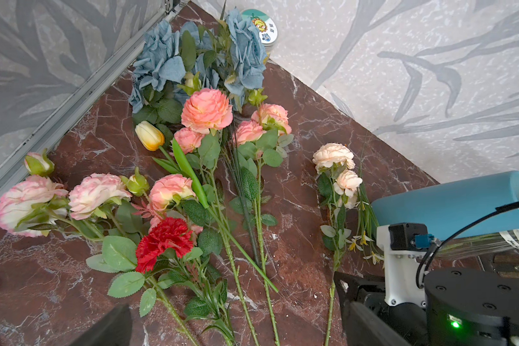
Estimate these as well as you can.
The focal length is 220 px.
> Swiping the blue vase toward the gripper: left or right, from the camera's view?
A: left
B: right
A
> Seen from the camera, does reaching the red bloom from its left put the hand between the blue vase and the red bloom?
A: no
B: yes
A
